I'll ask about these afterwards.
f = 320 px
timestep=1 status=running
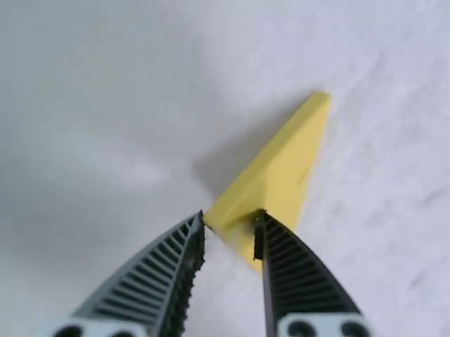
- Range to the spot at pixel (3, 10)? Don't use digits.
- one hundred fourteen millimetres
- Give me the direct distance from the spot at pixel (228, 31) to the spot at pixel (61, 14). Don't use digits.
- sixty-one millimetres
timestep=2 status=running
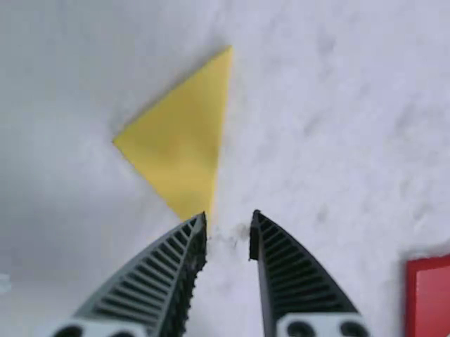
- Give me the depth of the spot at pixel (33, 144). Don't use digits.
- one hundred fifty-five millimetres
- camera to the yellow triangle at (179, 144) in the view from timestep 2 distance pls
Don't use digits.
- one hundred fifty-four millimetres
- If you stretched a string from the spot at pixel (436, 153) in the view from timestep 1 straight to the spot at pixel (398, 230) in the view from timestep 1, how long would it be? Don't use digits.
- thirty-nine millimetres
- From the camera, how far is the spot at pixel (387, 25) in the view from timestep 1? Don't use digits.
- one hundred fourteen millimetres
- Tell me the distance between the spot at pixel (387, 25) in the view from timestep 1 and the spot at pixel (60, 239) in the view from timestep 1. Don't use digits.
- one hundred sixty-four millimetres
